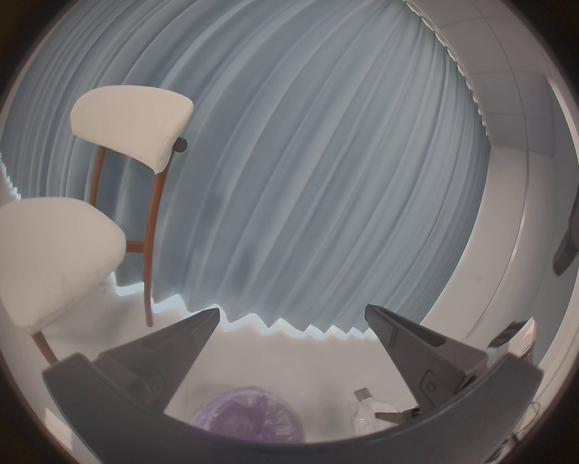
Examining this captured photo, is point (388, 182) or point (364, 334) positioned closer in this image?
point (388, 182)

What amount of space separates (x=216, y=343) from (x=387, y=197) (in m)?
1.06

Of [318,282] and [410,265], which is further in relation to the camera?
[410,265]

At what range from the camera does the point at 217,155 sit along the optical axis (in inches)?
18.77

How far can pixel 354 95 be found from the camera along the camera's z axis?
47.1cm

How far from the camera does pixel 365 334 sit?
107.0 cm

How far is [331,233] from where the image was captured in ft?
2.13

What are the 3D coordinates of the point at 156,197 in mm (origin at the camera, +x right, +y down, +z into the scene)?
(-329, -88, 312)

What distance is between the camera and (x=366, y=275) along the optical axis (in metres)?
0.81

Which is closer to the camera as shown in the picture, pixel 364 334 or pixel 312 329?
pixel 312 329

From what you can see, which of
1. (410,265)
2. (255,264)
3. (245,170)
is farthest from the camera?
(410,265)

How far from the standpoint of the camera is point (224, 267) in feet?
2.09

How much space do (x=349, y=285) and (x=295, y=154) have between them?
696 mm

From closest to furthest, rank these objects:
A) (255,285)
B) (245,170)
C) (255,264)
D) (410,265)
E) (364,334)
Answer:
(245,170), (255,264), (255,285), (410,265), (364,334)

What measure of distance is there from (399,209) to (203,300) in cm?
109.5

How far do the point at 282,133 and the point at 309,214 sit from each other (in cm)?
33.6

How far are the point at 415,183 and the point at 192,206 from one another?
1.09 meters

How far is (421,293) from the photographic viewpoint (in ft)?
3.46

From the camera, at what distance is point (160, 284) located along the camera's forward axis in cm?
53.2

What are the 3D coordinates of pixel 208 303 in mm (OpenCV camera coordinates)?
(-401, 352, 683)

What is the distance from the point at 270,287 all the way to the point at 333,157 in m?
0.65

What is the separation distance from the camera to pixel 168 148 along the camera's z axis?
20.6cm

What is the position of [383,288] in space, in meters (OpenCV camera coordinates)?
(0.619, 0.366, 0.893)
